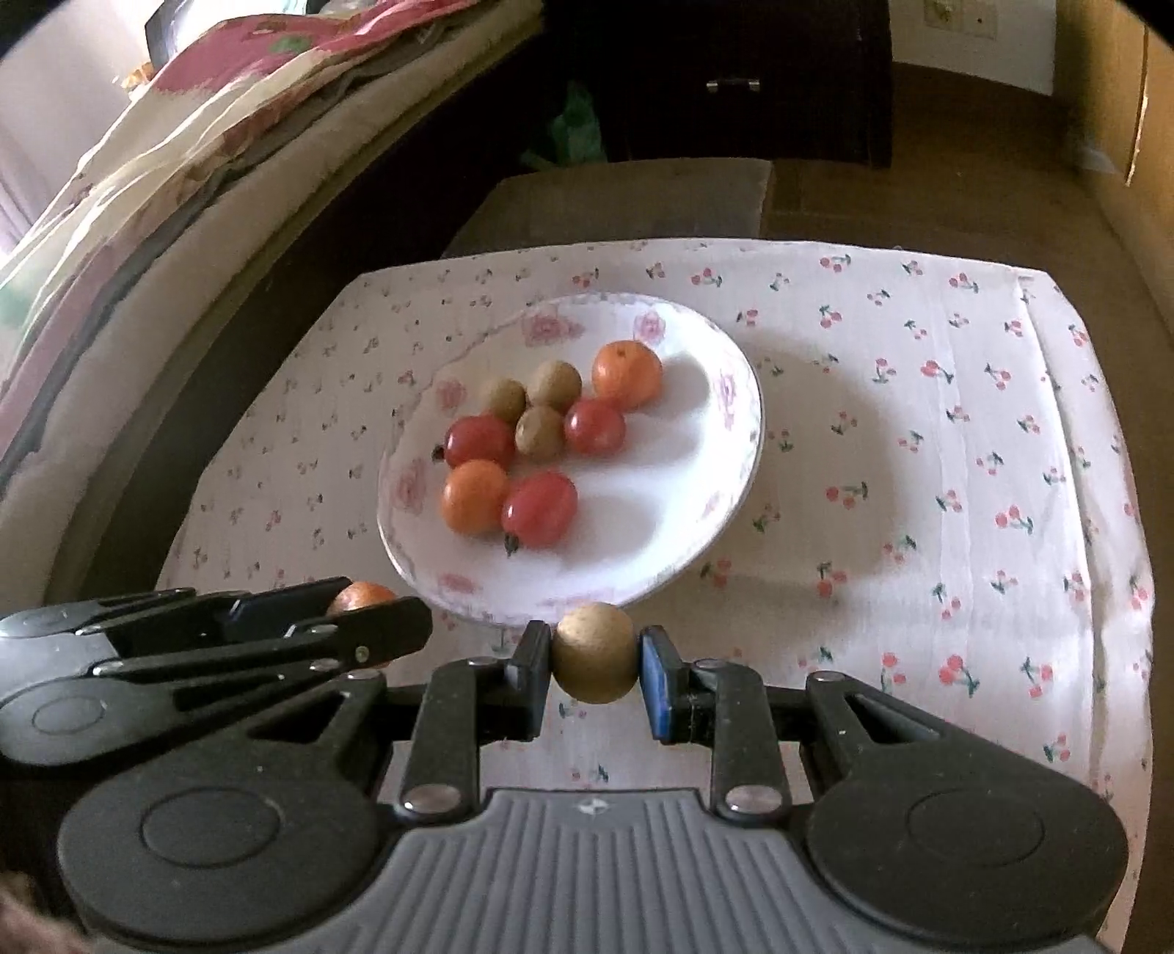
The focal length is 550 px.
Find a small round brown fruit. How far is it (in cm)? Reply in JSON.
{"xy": [593, 647], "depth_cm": 13.4}
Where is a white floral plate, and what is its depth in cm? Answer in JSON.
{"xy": [654, 505], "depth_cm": 24.0}
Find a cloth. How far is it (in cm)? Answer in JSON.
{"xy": [935, 534], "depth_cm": 20.0}
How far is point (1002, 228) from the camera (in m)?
0.62
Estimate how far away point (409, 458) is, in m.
0.27
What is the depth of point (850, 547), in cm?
21.1
